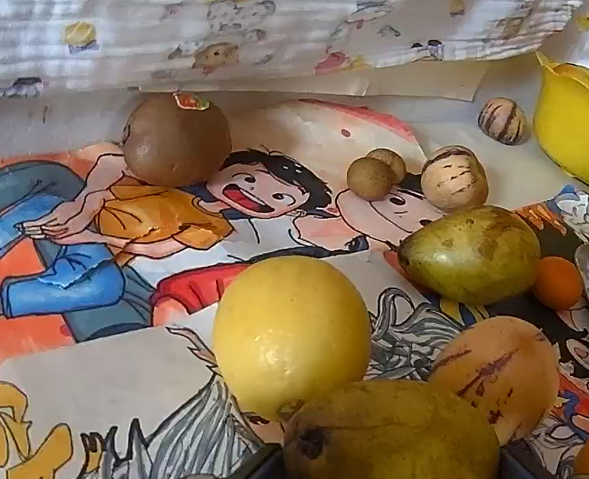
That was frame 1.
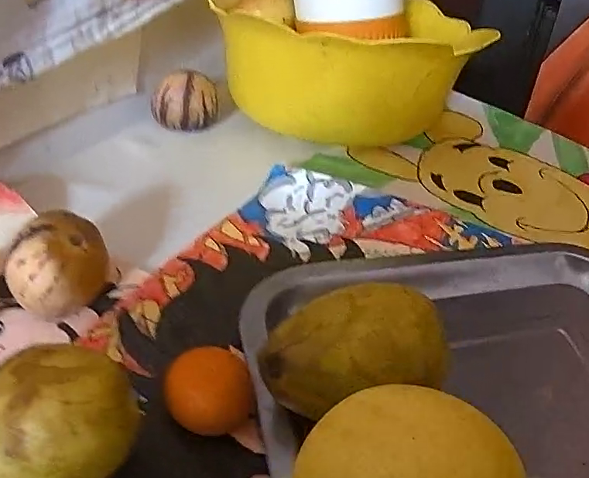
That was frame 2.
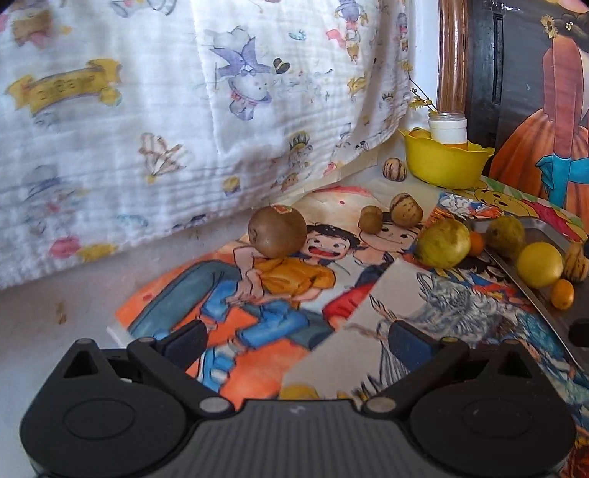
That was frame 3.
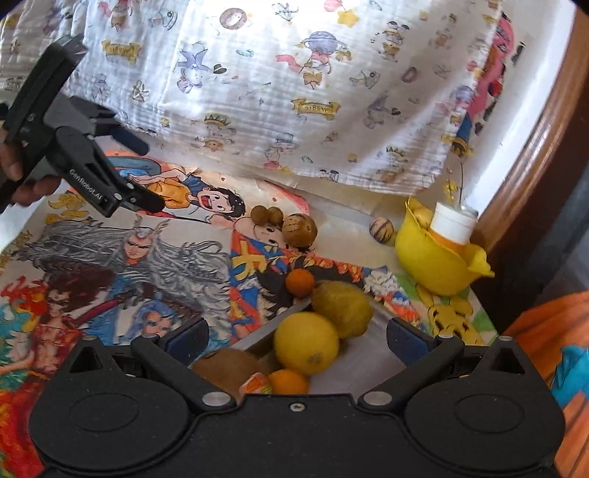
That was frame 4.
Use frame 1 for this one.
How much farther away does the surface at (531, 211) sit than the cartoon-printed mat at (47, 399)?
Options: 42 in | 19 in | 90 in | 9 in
9 in

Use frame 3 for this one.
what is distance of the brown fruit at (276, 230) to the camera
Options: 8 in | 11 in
11 in

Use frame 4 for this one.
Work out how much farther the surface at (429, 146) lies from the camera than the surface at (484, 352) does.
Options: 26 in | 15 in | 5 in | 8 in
15 in

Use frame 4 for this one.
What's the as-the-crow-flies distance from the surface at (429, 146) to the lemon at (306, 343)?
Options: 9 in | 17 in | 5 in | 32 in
17 in

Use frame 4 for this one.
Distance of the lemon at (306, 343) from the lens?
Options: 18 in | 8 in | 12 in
8 in

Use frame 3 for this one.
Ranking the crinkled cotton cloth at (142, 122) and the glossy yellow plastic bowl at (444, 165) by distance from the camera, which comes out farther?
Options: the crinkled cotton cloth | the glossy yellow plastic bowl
the glossy yellow plastic bowl

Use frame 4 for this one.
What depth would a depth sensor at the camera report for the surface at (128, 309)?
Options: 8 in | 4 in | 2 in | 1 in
8 in

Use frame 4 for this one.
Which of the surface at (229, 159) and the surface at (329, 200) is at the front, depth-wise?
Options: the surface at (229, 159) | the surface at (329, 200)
the surface at (229, 159)

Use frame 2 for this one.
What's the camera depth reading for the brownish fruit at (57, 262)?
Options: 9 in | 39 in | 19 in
9 in

